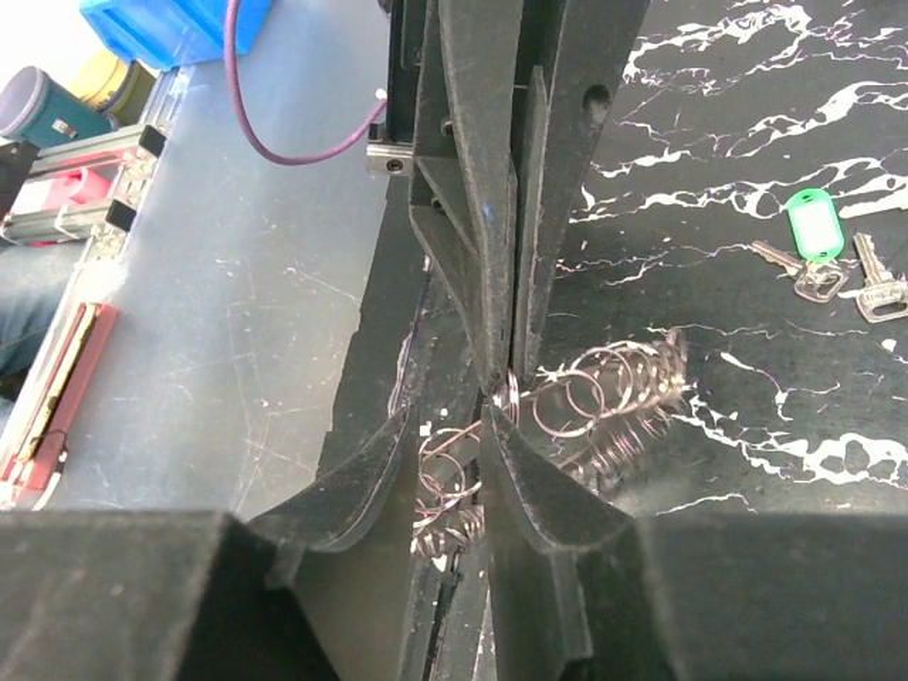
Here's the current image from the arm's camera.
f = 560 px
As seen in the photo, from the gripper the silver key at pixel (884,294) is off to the right.
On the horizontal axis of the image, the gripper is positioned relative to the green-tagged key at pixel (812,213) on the left.
